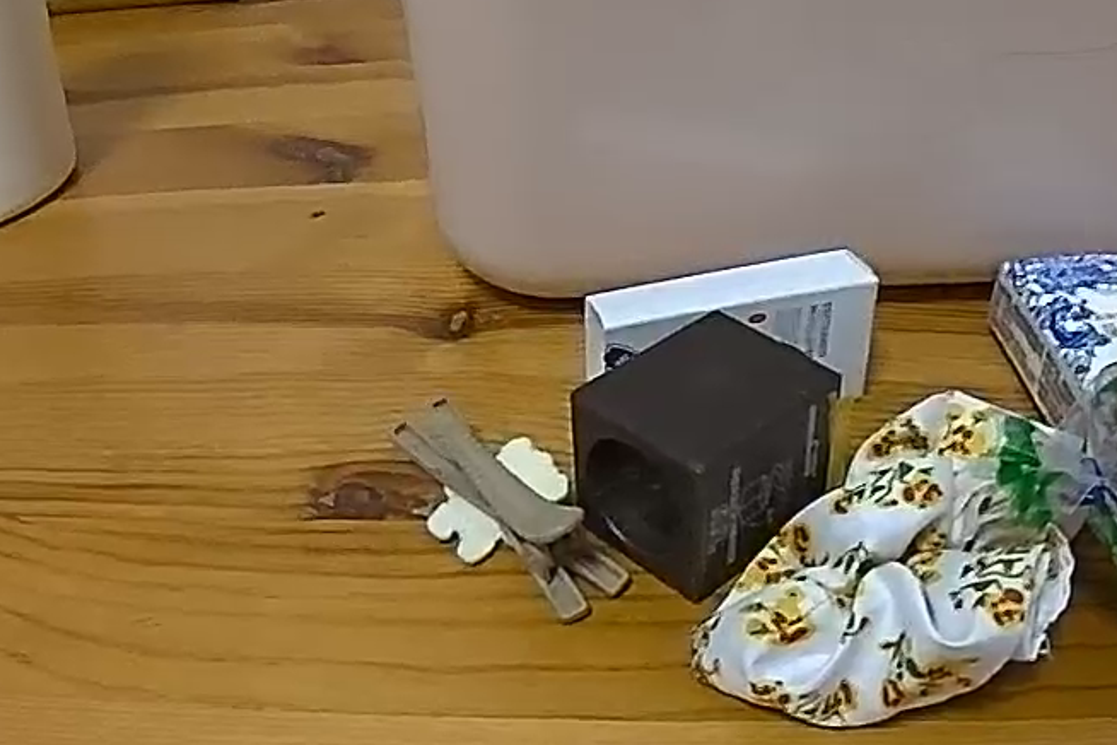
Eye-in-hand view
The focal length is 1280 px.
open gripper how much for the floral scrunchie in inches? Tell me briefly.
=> Probably around 2.3 inches.
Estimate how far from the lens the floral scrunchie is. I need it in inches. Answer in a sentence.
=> Its depth is about 8.1 inches.
